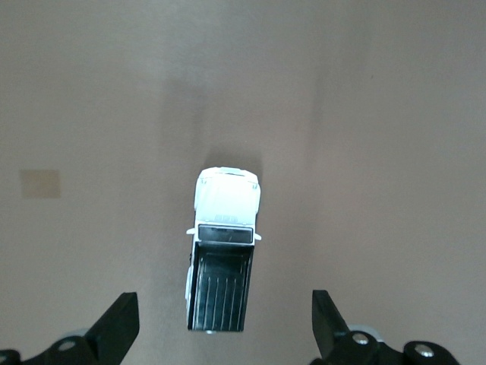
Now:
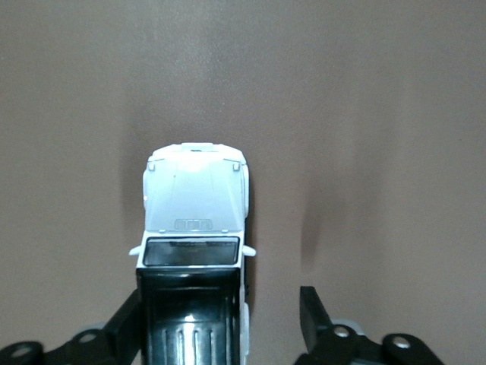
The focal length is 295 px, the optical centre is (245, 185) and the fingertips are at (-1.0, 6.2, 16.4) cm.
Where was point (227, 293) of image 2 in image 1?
[245, 259]
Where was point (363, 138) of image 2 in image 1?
[330, 171]
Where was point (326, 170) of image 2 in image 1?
[305, 189]
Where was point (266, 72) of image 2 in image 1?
[275, 125]
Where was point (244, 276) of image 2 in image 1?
[253, 249]
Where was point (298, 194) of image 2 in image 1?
[287, 202]
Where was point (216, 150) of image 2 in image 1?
[243, 174]
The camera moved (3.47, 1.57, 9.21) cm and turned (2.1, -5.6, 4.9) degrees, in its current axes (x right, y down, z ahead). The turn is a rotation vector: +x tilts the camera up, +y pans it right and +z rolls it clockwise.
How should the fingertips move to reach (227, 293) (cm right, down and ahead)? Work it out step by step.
In image 1: (245, 259)
Lens distortion: small
Without the rotation = (245, 259) rotated by (-2.1, 5.6, -4.9) degrees = (281, 270)
Shift in x = 281 − 227 = 54 px
Pixels from centre = 281 − 245 = 36 px
Depth = (focal length × move right − pixels from centre × move ahead) / shift = (295 × 3.47 − 36 × 9.21) / 54 = (1023.65 − 331.56) / 54 = 692.09 / 54 = 12.8 cm
Right of the camera = (x − centre x) × depth / focal length = (227 − 245) × 12.8 / 295 = -0.8 cm
Down from the camera = (y − centre y) × depth / focal length = (293 − 185) × 12.8 / 295 = 4.7 cm
From the fingertips = (right, down, depth) − fingertips = (-0.8, 4.7, 12.8) − (-1.0, 6.2, 16.4) = (0.2, -1.5, -3.6) cm
Is that point where the fingertips would close? no
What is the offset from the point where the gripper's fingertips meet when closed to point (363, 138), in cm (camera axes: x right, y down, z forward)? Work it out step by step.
In image 1: (330, 171)
Lens distortion: small
Without the rotation = (330, 171) rotated by (-2.1, 5.6, -4.9) degrees = (361, 173)
Shift in y = 173 − 138 = 35 px
Pixels from centre = 173 − 185 = -12 px
Depth = (focal length × move down − pixels from centre × move ahead) / shift = (295 × 1.57 − (-12) × 9.21) / 35 = (463.15 − (-110.52)) / 35 = 573.67 / 35 = 16.4 cm
Right of the camera = (x − centre x) × depth / focal length = (363 − 245) × 16.4 / 295 = 6.6 cm
Down from the camera = (y − centre y) × depth / focal length = (138 − 185) × 16.4 / 295 = -2.6 cm
From the fingertips = (right, down, depth) − fingertips = (6.6, -2.6, 16.4) − (-1.0, 6.2, 16.4) = (7.6, -8.8, 0.0) cm
Is that point where the fingertips would close? no
